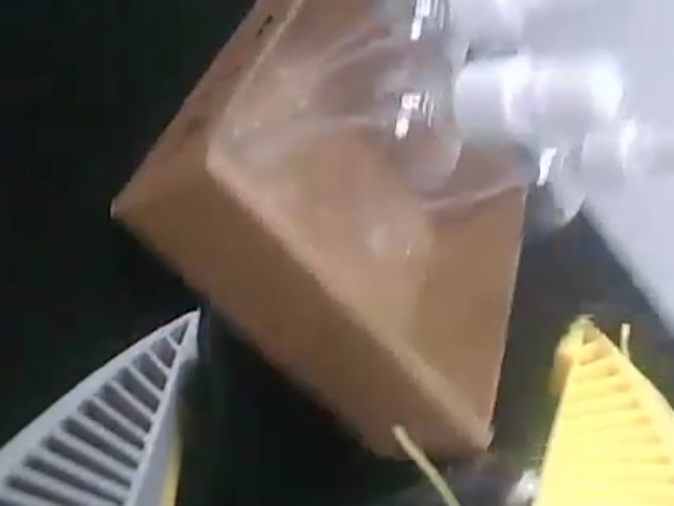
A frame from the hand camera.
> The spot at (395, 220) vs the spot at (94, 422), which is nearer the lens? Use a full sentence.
Checking the spot at (395, 220) against the spot at (94, 422), the one with less depth is the spot at (94, 422).
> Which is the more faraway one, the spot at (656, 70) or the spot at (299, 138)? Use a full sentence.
Of the spot at (656, 70) and the spot at (299, 138), the more remote from the camera is the spot at (656, 70).
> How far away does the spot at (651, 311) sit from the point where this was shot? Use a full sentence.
From the lens, the spot at (651, 311) is about 63.2 cm away.
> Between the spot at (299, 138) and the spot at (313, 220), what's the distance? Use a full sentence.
From the spot at (299, 138) to the spot at (313, 220) it is 3.8 cm.
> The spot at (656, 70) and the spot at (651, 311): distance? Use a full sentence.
The straight-line distance between the spot at (656, 70) and the spot at (651, 311) is 21.6 cm.
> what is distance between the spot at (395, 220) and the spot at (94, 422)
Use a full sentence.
Measured in 3D, the distance from the spot at (395, 220) to the spot at (94, 422) is 28.2 cm.
